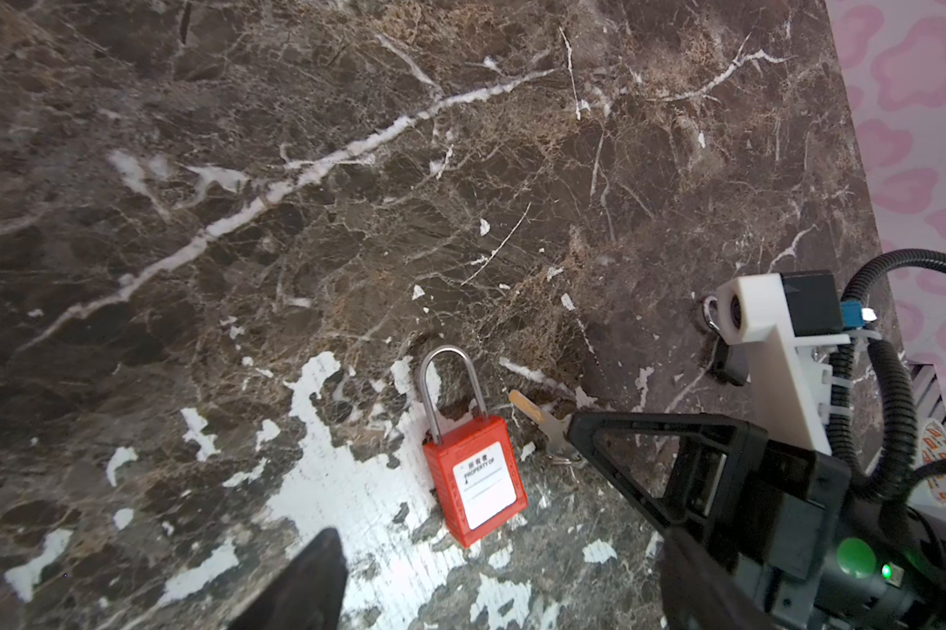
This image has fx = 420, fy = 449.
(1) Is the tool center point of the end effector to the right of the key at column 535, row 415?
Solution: no
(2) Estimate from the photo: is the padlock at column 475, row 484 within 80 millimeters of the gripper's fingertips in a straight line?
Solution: no
